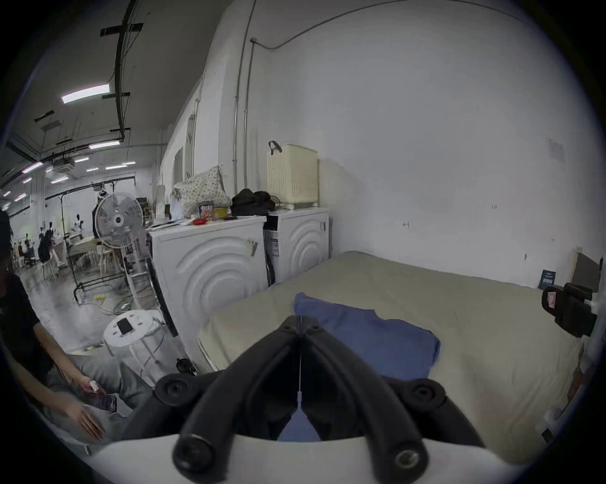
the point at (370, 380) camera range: 5 centimeters
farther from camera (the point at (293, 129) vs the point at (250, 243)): The point at (293, 129)
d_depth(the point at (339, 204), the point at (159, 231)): 89 centimeters
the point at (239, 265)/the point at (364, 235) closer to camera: The point at (239, 265)
